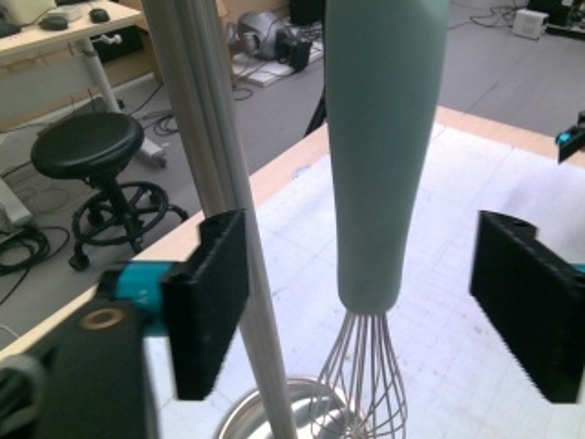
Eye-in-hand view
| range to pixel 101,130 | 1.2 metres |
| distance between pixel 256,105 and pixel 560,96 | 1.6 metres |
| pixel 543,68 range from camera | 2.3 metres |
